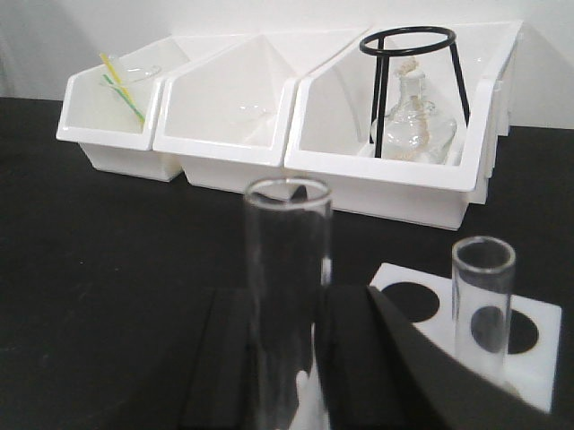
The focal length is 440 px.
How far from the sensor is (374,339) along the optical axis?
0.088 metres

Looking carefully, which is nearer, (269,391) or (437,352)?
(437,352)

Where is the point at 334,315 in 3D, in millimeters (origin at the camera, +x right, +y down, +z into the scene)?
(10, 24, 93)

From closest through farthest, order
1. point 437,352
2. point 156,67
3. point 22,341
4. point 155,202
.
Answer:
1. point 437,352
2. point 22,341
3. point 155,202
4. point 156,67

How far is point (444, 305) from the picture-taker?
0.981 ft

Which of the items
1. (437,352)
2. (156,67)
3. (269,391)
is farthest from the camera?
(156,67)

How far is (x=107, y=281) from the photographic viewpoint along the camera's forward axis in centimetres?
37.6

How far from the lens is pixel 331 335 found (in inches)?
3.54

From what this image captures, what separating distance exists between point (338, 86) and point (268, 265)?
36.5 cm

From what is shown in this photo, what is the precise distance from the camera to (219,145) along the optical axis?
16.62 inches

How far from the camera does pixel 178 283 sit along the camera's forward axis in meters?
0.360

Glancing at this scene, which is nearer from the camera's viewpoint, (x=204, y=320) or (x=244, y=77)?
(x=204, y=320)

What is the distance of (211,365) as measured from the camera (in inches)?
3.09

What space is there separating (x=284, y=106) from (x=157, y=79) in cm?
16.2

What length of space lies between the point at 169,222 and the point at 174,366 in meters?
0.376

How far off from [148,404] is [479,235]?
33.5 centimetres

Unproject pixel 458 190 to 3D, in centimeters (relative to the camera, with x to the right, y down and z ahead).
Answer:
(12.0, -0.8, 31.3)

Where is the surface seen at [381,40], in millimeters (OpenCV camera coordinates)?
(90, -153, 427)

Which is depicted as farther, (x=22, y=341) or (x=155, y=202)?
(x=155, y=202)

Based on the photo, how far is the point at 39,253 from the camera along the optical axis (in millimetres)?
426

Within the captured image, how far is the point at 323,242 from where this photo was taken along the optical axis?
4.06 inches

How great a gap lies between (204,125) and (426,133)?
240 mm

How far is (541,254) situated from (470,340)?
206mm
